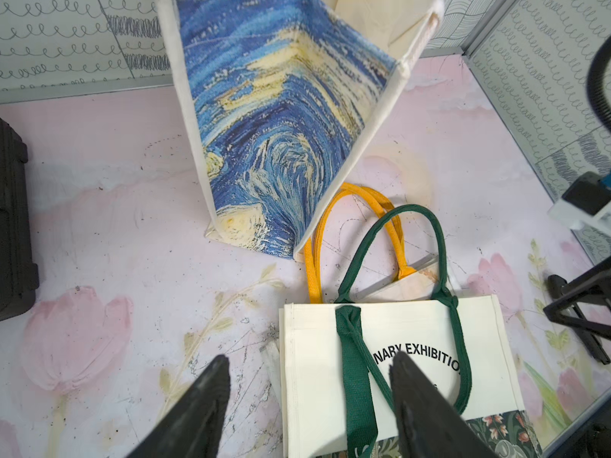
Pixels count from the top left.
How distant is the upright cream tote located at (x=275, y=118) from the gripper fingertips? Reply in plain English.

The distance separating the upright cream tote located at (x=275, y=118) from the fingertips is 180 millimetres.

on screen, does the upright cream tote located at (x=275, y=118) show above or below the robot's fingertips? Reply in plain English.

The upright cream tote located at (x=275, y=118) appears above the robot's fingertips in the frame.

